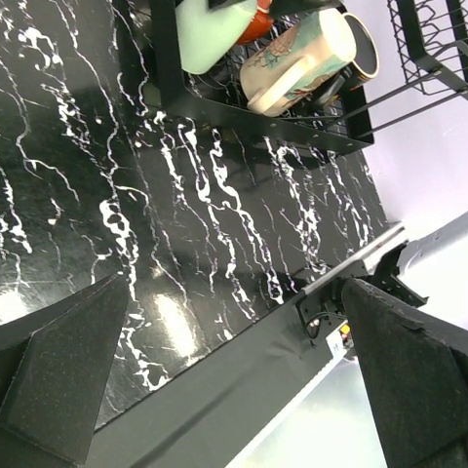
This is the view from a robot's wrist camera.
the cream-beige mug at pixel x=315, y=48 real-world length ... 15.7 cm.
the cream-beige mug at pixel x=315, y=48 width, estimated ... 8.0 cm.
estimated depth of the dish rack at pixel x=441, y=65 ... 43.5 cm.
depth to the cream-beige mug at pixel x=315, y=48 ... 45.7 cm.
